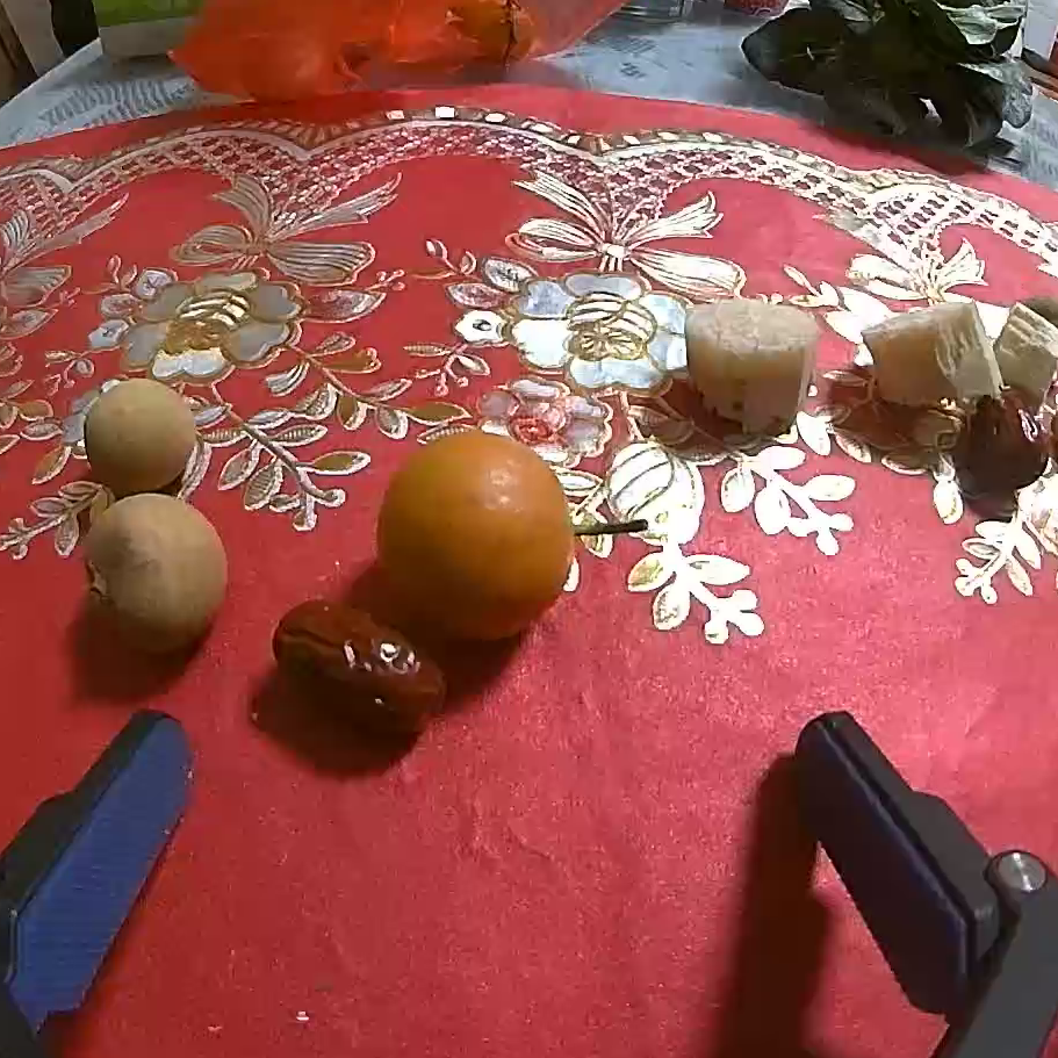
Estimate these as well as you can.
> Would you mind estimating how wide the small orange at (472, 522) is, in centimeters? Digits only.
3.1
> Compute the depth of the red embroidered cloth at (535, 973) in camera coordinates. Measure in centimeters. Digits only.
9.1
